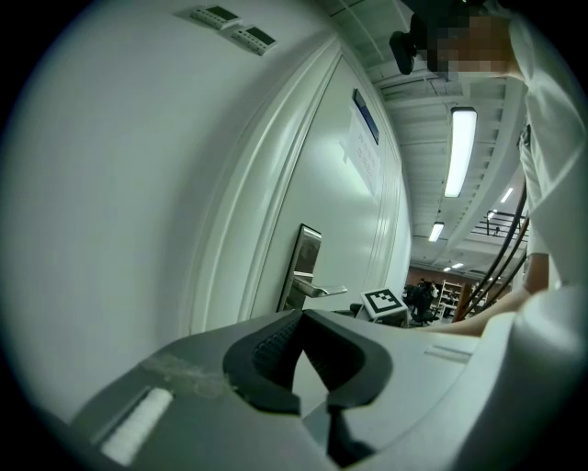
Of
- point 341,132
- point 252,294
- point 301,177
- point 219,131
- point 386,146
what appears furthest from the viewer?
point 386,146

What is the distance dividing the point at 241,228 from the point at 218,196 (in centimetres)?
5.3

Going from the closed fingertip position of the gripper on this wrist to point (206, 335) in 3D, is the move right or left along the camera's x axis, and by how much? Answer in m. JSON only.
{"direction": "left", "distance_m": 0.057}

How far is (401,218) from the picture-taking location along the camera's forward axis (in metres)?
1.267

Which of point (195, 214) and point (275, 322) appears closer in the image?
point (275, 322)

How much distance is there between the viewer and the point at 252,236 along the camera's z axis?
0.684ft

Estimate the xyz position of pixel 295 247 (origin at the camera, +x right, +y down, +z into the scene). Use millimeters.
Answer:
(-2, 23, 287)

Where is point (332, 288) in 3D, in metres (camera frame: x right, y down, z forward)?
(0.082, 0.118, 0.302)

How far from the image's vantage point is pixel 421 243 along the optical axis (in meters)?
3.035

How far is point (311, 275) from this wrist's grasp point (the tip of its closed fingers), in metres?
0.213

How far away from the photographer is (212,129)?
14.8 cm

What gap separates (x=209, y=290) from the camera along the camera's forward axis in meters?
0.158

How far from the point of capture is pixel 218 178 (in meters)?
0.166

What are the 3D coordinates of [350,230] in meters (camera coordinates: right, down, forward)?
(0.183, -0.022, 0.449)

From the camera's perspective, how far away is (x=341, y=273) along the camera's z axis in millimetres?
444

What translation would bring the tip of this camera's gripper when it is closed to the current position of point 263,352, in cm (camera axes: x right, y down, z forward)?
(-2.5, 0.7, -5.0)

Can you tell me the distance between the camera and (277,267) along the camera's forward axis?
0.873ft

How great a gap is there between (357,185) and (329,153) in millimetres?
185

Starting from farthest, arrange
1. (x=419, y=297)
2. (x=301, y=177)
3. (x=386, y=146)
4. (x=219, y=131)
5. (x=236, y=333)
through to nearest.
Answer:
(x=419, y=297) > (x=386, y=146) > (x=301, y=177) > (x=219, y=131) > (x=236, y=333)

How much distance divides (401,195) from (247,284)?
59.35 inches

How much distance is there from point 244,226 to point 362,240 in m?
0.481

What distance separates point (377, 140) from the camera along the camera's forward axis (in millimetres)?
565

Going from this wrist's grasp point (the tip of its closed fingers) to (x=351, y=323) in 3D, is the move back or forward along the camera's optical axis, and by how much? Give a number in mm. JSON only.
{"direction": "back", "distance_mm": 33}

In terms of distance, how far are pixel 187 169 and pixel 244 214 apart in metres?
0.097

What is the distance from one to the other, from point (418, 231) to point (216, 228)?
3.921m

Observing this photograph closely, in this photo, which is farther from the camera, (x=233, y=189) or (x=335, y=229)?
(x=335, y=229)
